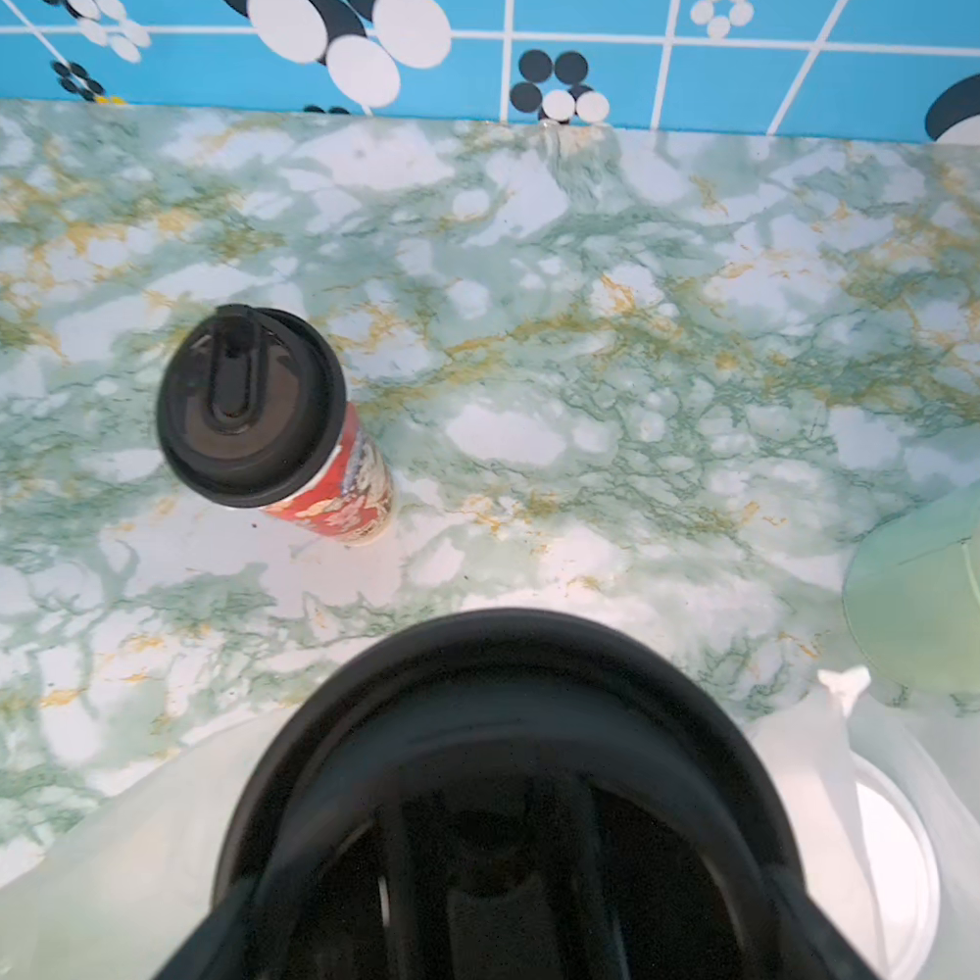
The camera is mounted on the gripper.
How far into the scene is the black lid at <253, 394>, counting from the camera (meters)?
Around 0.294m.
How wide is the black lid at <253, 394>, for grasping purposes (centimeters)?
Looks like 8.2cm.
